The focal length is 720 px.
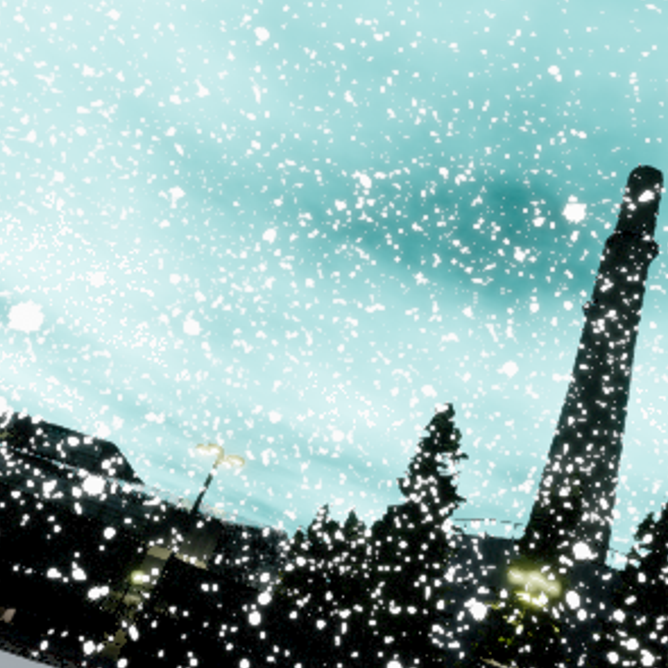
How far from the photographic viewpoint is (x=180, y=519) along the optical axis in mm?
40419

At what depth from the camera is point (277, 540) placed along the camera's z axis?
50.2 metres

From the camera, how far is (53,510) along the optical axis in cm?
2860

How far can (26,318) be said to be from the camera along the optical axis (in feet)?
12.8

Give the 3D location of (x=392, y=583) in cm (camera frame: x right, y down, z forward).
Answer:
(377, 1442, 4284)

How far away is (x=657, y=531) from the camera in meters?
38.7

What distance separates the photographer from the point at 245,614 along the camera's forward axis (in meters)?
30.5

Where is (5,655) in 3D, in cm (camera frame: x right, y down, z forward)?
(-781, 782, 1948)

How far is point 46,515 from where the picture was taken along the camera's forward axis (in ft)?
93.4

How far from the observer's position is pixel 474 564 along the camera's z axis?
151 ft

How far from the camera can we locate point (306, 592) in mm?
40289

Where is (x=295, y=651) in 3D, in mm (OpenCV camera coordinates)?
(-1273, 12756, 30467)

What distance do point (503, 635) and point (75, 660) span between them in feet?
70.5
